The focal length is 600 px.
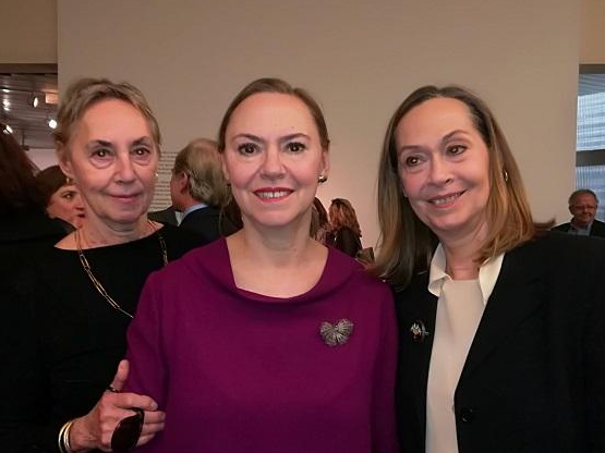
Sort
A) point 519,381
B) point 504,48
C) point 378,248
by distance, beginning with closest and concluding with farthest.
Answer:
point 519,381 → point 378,248 → point 504,48

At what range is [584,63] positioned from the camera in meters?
5.77

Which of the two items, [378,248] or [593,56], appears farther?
[593,56]

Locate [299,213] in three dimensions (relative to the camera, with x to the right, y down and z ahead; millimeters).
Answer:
(-8, -31, 1473)

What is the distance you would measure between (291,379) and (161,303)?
1.20ft

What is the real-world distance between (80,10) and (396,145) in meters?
4.93

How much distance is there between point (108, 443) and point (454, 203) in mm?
1001

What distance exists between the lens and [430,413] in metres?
1.50

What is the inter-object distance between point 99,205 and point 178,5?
4405 millimetres

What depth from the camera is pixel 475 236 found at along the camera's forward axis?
5.17 feet

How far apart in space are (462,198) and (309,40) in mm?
4350

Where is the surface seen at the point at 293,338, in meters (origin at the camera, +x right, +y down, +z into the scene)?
(-0.02, 0.27, 1.42)

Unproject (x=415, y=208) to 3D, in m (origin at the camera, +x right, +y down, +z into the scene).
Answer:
(0.30, -0.05, 1.58)

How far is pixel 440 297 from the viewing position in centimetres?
158

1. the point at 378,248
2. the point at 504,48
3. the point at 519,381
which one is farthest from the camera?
the point at 504,48

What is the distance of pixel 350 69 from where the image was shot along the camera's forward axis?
5.49m

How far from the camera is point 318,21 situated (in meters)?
5.50

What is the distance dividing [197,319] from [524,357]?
0.77 metres

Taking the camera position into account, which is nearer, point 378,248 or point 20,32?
point 378,248

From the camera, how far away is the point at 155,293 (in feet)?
4.80

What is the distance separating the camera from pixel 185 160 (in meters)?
3.16

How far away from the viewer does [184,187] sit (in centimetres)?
318
